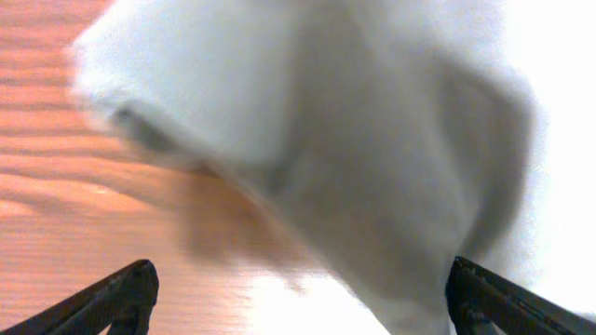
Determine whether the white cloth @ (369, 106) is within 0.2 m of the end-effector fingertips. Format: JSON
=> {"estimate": true}
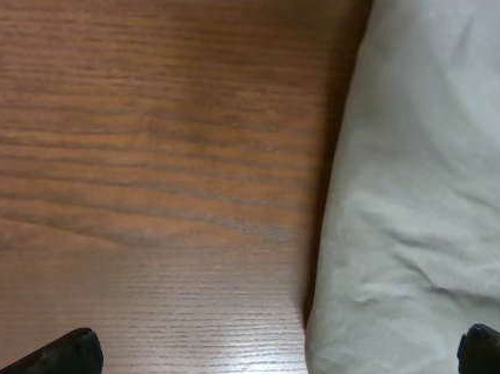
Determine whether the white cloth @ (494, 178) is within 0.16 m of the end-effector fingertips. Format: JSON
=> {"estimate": false}
